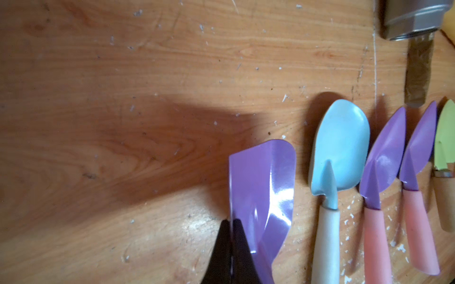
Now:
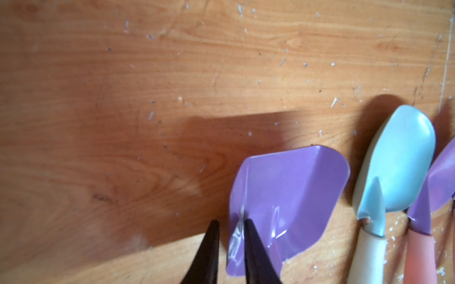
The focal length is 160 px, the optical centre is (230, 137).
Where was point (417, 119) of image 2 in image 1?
[354, 110]
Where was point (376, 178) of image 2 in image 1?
[328, 161]
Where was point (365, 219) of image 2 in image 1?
[321, 197]
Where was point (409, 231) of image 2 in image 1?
[365, 208]
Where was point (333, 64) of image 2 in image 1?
[280, 68]
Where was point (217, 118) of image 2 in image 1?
[187, 110]
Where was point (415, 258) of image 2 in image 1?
[369, 231]
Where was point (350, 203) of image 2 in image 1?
[307, 183]
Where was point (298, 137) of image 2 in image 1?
[256, 126]
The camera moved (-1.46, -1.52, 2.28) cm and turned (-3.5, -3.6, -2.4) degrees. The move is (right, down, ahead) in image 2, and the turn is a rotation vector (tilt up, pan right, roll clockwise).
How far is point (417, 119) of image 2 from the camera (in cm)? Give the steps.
Match in image 1: (354, 110)
Lens distortion: small
With the camera's turn undone = (354, 110) rotated by (3.5, 3.6, 2.4) degrees = (374, 104)
Disparity in x = 374 - 417 = -43 px
Pixels from centre = 374 - 230 = 144 px
Depth = (focal length * move right - pixels from centre * move ahead) / disparity = (160 * (-1.46) - 144 * 2.28) / (-43) = (-233.6 - 328.32) / (-43) = -561.92 / (-43) = 13.1 cm
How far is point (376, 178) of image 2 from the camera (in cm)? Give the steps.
Match in image 1: (328, 161)
Lens distortion: small
With the camera's turn undone = (328, 161) rotated by (3.5, 3.6, 2.4) degrees = (341, 156)
Disparity in x = 341 - 376 = -35 px
Pixels from centre = 341 - 230 = 111 px
Depth = (focal length * move right - pixels from centre * move ahead) / disparity = (160 * (-1.46) - 111 * 2.28) / (-35) = (-233.6 - 253.08) / (-35) = -486.68 / (-35) = 13.9 cm
